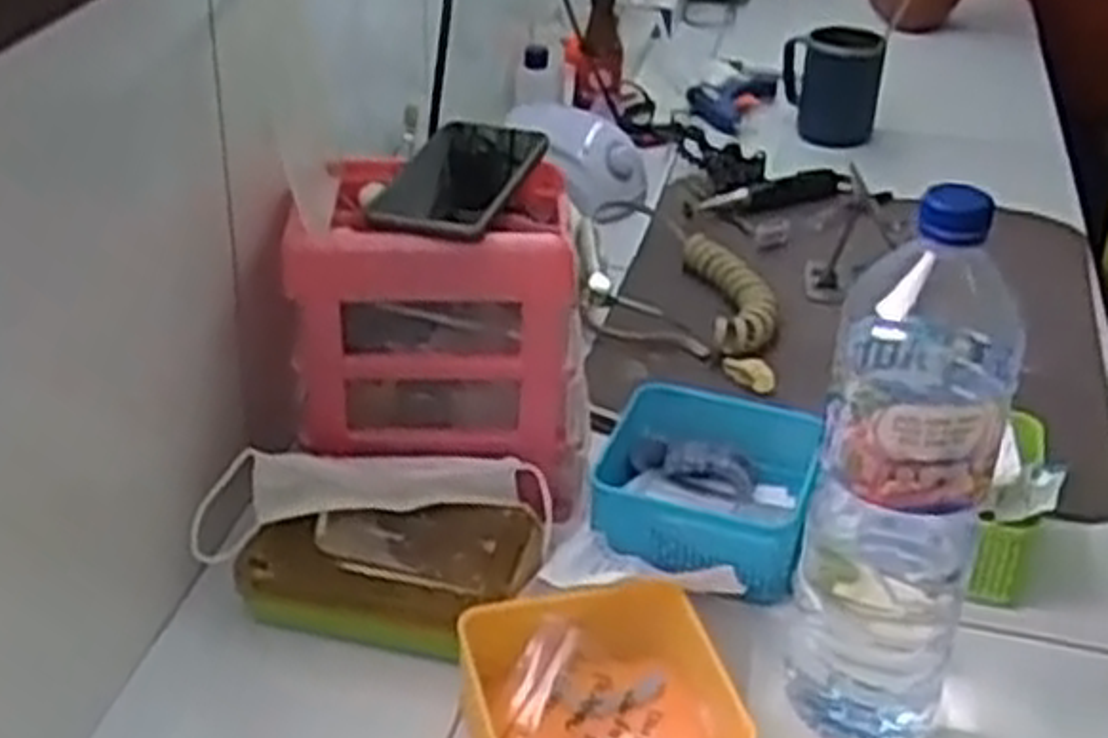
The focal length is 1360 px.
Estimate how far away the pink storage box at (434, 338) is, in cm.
90.9
